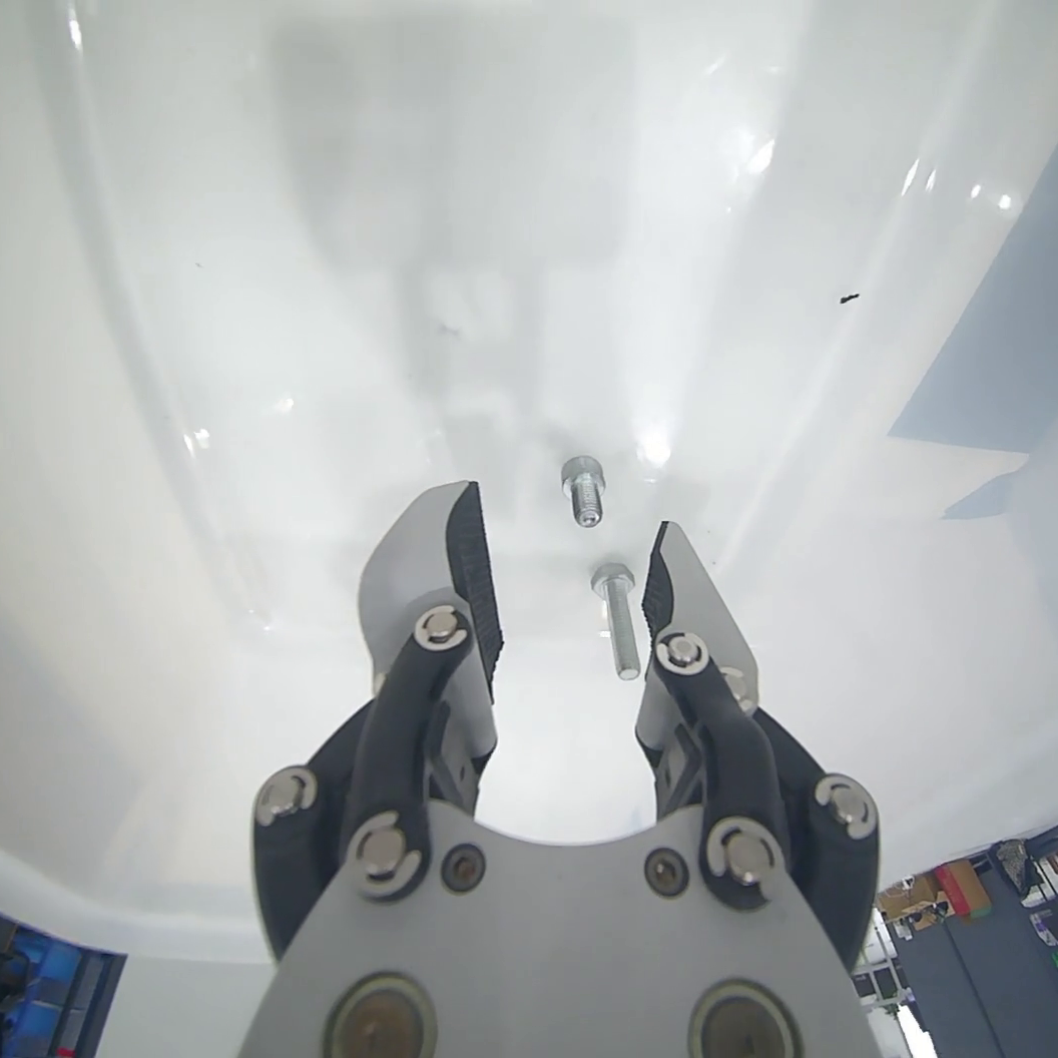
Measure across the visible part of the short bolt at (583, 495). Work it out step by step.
Real size: about 2.1 cm
Opposite edges: (583, 456), (583, 527)
Size in the image = 527 - 456 = 71 px
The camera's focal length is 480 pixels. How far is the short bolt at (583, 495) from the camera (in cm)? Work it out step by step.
Distance = focal length * real size / size in the image = 480 * 2.1 / 71 = 14.2 cm
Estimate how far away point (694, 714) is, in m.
0.08
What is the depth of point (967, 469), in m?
0.15
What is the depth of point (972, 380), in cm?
13.3
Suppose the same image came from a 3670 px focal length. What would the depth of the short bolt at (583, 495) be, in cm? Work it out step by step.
Distance = focal length * real size / size in the image = 3670 * 2.1 / 71 = 108.5 cm
